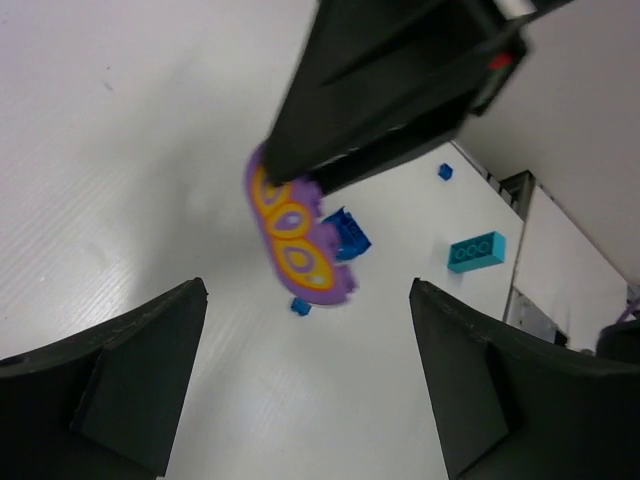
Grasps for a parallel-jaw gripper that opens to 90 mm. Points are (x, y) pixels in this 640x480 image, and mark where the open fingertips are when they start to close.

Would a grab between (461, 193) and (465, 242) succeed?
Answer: No

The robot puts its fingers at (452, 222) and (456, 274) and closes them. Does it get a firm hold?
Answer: No

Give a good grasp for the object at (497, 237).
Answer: [[475, 279], [477, 228]]

